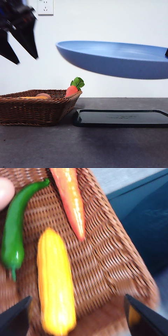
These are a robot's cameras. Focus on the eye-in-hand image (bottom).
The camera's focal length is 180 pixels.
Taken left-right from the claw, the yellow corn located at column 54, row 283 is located 3 cm left.
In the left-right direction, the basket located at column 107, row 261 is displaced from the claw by 4 cm right.
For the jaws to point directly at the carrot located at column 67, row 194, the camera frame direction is up.
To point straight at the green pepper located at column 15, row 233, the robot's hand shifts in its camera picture up.
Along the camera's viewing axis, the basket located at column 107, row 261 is 27 cm out.
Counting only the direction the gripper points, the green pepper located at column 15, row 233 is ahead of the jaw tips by 14 cm.
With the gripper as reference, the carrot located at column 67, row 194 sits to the left.
